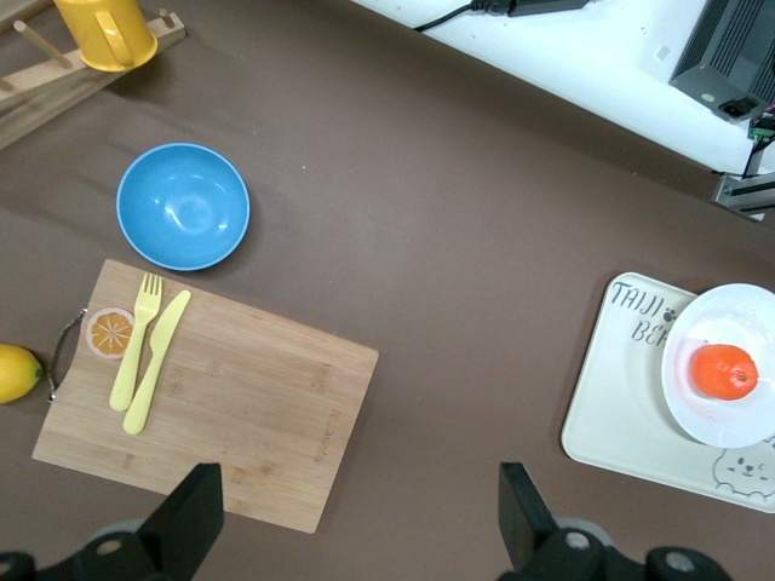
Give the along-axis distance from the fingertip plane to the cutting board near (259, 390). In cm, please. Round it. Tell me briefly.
39 cm along the approach axis.

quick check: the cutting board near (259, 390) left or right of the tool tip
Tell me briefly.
Should be left.

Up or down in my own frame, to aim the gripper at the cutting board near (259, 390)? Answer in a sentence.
Move down.

